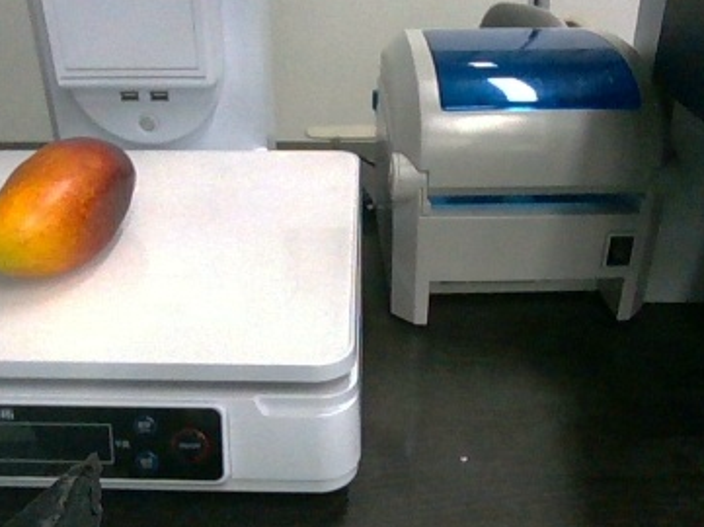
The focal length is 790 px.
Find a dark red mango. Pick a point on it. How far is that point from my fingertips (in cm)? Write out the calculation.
Where the fingertips would meet: at (411, 487), depth ~ 10.1 cm
Dark red mango: at (53, 205), depth ~ 39.3 cm
Ahead = object depth - fingertip depth = 39.3 - 10.1 = 29.2 cm
Right of the fingertips ~ -15.2 cm
Down from the fingertips ~ -7.4 cm
Straight-line distance = sqrt(ahead**2 + right**2 + down**2) = sqrt(29.2**2 + (-15.2)**2 + (-7.4)**2) = 33.7 cm
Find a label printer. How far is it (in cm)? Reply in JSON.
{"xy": [521, 164], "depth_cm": 48.4}
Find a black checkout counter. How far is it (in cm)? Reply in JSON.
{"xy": [543, 428], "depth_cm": 45.0}
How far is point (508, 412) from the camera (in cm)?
46.1
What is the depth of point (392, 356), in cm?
51.5
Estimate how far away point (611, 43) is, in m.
0.51
